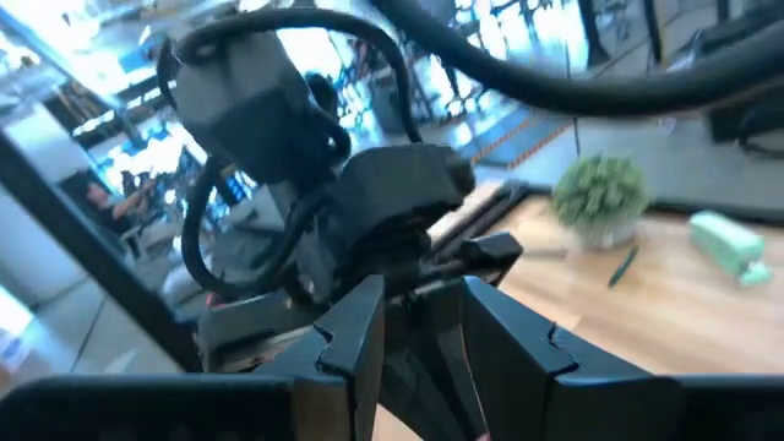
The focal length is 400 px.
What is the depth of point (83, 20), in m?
4.083
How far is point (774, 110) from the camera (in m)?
1.942
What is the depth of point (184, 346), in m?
0.599
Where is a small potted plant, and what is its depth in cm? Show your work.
Pixel: (600, 197)
Edge pixels: (570, 168), (634, 228)
Size in pixels = sqrt((634 - 570)^2 + (228 - 168)^2) = 88 px
Real size: about 13.6 cm
Depth = focal length * real size / size in pixels = 400 * 13.6 / 88 = 61.8 cm
